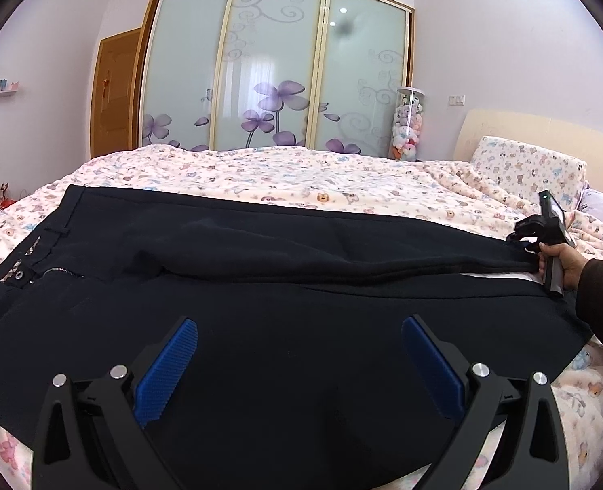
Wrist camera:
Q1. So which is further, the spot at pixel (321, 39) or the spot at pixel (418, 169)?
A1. The spot at pixel (321, 39)

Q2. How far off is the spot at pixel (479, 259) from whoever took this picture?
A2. 11.4 in

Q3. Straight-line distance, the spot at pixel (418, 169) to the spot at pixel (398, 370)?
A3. 43.4 in

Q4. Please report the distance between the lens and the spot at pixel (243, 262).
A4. 8.6 in

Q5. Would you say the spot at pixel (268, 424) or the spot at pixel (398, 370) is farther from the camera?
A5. The spot at pixel (398, 370)

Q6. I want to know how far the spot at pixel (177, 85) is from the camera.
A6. 64.6 in

